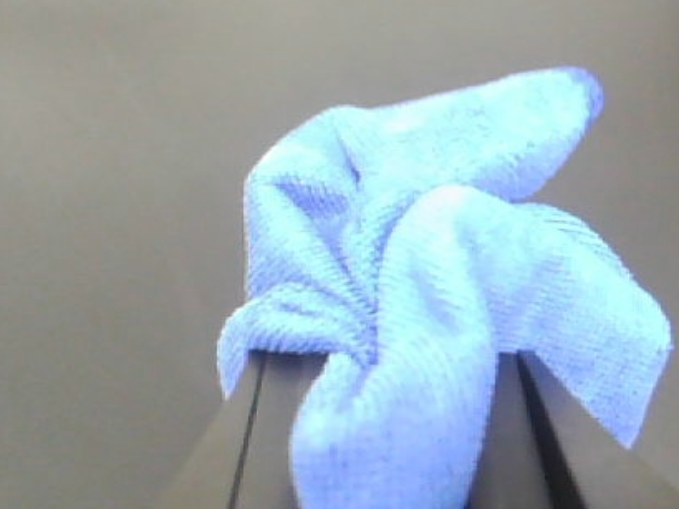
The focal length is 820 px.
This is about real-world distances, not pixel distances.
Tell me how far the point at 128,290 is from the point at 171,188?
72 mm

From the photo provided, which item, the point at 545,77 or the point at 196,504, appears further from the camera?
the point at 545,77

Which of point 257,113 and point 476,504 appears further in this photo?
point 257,113

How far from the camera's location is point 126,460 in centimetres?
37.7

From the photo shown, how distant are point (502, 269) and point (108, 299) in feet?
1.142

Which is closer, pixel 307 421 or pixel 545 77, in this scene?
pixel 307 421

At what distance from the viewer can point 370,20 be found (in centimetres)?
55.5

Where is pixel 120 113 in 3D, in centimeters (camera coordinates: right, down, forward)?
(-13.9, -9.0, 52.6)

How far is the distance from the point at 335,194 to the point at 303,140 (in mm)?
11

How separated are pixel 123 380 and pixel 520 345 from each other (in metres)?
0.315

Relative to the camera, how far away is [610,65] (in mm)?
499

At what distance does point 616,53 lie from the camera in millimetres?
505

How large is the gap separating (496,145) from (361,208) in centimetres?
2.6

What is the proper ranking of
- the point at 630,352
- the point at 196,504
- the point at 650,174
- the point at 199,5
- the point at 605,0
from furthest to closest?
the point at 199,5
the point at 605,0
the point at 650,174
the point at 630,352
the point at 196,504

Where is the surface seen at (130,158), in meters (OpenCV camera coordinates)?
(-0.125, -0.058, 0.498)

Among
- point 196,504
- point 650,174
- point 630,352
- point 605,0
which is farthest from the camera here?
point 605,0

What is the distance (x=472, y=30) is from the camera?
0.537 m

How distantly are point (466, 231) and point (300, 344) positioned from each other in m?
0.028

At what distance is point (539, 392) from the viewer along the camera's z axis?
0.342ft

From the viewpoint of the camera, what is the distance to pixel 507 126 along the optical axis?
0.439ft

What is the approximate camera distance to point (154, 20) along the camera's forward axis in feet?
1.915

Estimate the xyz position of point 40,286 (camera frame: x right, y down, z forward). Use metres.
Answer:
(-0.156, 0.016, 0.445)

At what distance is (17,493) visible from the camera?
0.375 m
